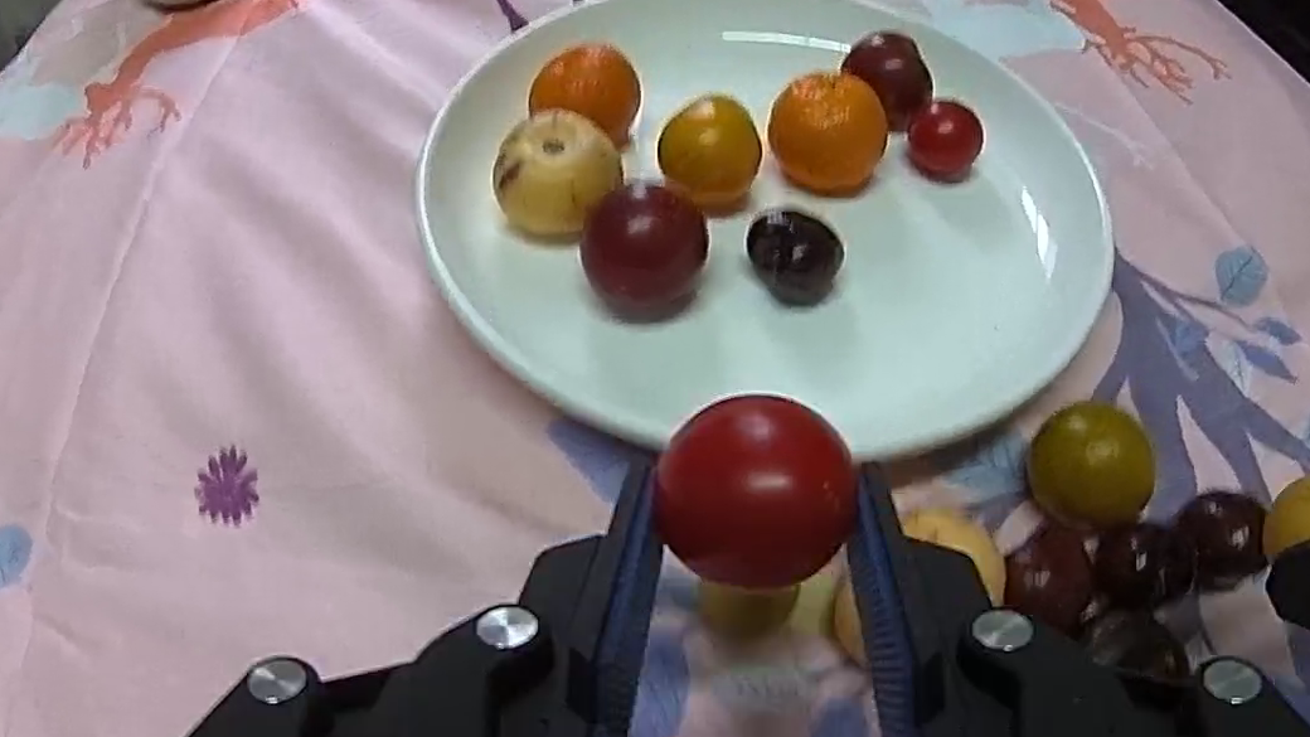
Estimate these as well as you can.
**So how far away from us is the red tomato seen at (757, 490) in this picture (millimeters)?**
103 millimeters

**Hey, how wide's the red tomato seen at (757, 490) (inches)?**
1.2 inches

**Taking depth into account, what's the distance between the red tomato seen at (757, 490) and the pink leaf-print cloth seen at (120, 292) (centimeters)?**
29.1 centimeters

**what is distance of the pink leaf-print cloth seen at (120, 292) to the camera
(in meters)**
0.238 meters

